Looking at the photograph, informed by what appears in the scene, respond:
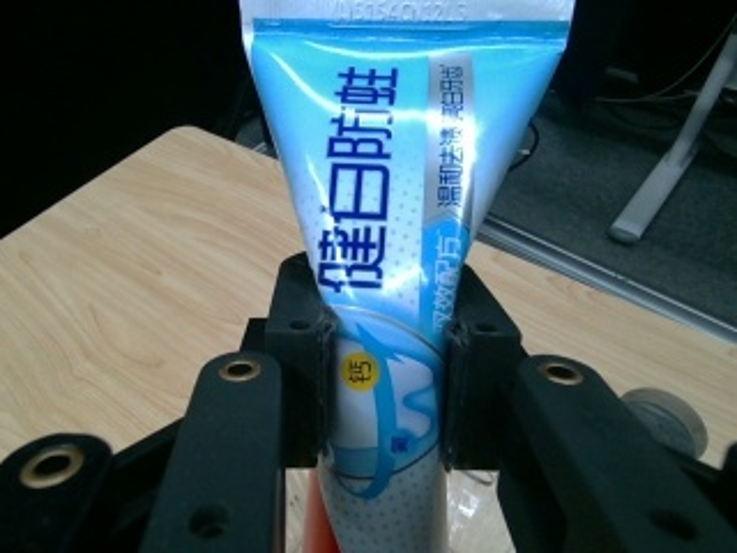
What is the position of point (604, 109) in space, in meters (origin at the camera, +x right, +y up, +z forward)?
(0.760, 0.541, 1.674)

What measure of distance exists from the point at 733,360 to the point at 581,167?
125.8 centimetres

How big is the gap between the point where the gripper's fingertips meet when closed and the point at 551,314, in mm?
296

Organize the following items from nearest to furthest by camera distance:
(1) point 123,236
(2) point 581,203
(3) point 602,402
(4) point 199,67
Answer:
(3) point 602,402
(1) point 123,236
(4) point 199,67
(2) point 581,203

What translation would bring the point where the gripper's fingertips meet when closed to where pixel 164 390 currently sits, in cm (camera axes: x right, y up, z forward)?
(-14.5, -7.5, 23.3)

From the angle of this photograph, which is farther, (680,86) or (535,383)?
(680,86)

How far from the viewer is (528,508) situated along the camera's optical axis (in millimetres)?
71

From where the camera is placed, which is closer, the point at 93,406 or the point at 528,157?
the point at 93,406

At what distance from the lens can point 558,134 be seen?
5.233 feet

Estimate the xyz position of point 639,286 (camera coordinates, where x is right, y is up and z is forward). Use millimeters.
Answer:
(614, -24, 1186)

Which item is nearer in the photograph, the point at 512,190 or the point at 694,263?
the point at 694,263

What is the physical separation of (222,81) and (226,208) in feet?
3.274

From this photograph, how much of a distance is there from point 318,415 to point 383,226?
3.3 centimetres

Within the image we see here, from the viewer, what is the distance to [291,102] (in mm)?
84

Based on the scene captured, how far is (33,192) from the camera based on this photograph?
927mm

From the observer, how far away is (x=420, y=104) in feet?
0.274

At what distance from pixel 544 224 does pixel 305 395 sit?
135.5 centimetres

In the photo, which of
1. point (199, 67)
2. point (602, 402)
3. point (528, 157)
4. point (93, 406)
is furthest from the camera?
point (528, 157)

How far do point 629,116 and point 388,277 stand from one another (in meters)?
1.832

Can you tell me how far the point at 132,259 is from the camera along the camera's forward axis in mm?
435

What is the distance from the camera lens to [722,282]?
1.192 metres

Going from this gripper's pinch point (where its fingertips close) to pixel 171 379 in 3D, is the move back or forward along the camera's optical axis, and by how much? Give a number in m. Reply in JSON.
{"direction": "forward", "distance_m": 0.239}

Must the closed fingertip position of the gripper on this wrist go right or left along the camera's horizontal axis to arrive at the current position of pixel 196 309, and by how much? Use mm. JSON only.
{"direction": "left", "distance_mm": 138}

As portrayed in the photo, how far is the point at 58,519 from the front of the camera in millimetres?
49

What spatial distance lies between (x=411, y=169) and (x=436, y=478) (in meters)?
0.054

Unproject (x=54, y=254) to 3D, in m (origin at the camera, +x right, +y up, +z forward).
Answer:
(-0.294, 0.020, 0.445)

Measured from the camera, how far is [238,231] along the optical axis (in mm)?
453
